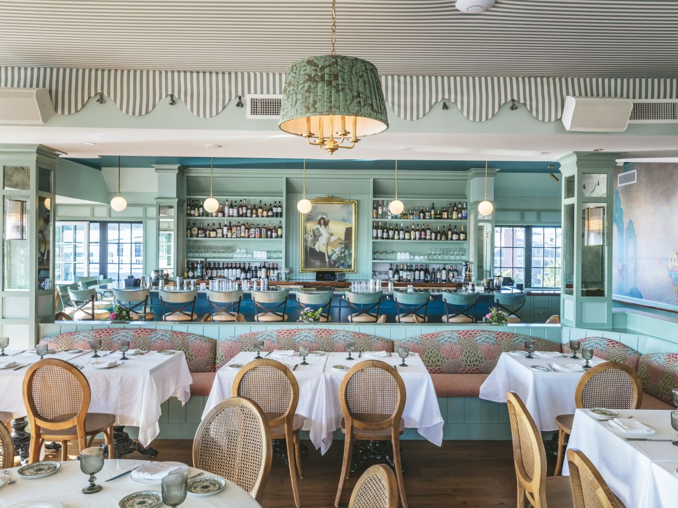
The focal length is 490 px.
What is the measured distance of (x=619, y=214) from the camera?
29.6 feet

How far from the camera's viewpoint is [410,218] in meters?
9.49

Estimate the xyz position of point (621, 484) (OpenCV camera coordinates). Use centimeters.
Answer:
(134, 110, 233)

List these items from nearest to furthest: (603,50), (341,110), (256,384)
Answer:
(341,110) → (256,384) → (603,50)

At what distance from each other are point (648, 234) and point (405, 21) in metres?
6.68

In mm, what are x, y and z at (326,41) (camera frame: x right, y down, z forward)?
(-96, -1684, 3879)

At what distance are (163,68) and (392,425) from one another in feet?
12.1

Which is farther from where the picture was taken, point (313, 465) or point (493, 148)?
point (493, 148)

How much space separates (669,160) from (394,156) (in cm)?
361

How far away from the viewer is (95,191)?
9922 millimetres

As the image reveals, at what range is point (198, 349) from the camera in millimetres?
4707

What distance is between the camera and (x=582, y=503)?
5.63 ft

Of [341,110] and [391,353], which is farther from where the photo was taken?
[391,353]

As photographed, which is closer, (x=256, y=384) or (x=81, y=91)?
(x=256, y=384)

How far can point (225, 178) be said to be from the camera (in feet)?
31.7

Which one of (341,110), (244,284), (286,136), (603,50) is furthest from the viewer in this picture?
(244,284)

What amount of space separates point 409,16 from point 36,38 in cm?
292

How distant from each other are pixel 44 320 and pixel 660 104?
666 centimetres

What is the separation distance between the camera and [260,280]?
7.52 m

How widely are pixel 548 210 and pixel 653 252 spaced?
2.31 meters

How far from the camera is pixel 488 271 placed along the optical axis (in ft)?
31.3

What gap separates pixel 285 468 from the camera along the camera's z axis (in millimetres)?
3676

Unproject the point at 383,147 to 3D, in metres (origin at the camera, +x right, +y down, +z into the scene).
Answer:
(0.49, -1.17, 5.37)
